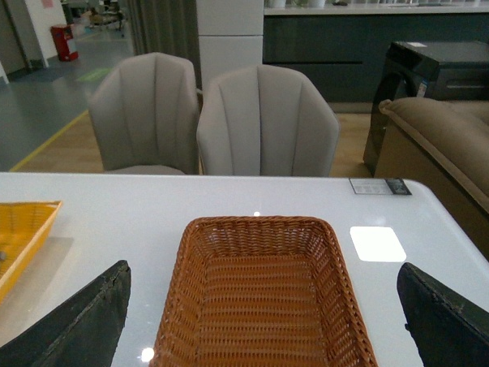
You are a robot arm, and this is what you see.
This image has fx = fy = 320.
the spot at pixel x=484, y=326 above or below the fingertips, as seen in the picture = Below.
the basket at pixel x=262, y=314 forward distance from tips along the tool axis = 23.7 cm.
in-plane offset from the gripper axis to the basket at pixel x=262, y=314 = Right: 2.6 cm, down: 30.1 cm.
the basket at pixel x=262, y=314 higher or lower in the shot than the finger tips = Lower.
